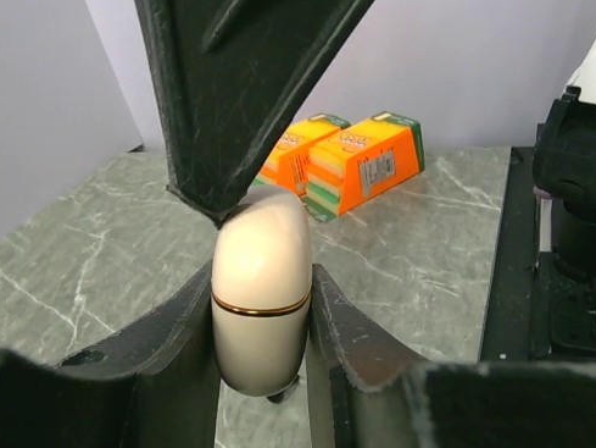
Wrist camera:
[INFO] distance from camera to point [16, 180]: 74.3 centimeters
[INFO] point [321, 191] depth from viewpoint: 58.9 centimeters
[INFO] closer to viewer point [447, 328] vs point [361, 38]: point [447, 328]
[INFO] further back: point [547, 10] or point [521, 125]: point [521, 125]
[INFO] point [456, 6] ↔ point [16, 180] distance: 69.3 centimeters
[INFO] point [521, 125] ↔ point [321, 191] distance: 29.7 centimeters
